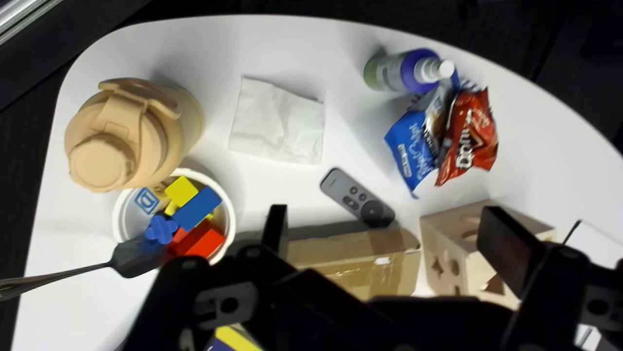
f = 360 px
The white tissue less wide than 20 cm? Reply YES or NO.
YES
Could you tell me how long the blue block at (x=197, y=209) is in the real world (cm)? Reply in plain English.
I'd guess 6.1 cm.
which one is more distant the grey remote control or the yellow block at (x=181, y=191)
Reply in plain English.
The grey remote control, by depth.
Tell me the distance from the viewpoint to the tan bottle at (x=121, y=137). [cm] Reply in plain English.
26.5 cm or so.
how wide would u say the blue block at (x=197, y=209) is
[cm] Reply in plain English.
Somewhere near 3.0 cm.
